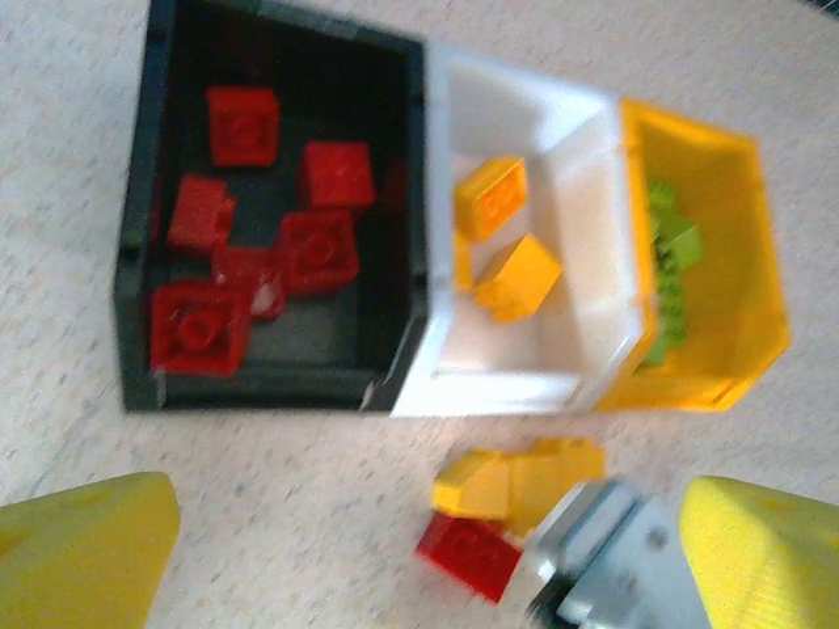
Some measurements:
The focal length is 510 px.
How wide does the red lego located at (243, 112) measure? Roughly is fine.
0.03 m.
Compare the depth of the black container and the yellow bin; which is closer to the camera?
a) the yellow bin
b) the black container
b) the black container
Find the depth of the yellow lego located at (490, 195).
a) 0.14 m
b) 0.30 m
b) 0.30 m
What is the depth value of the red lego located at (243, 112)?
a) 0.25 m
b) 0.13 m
a) 0.25 m
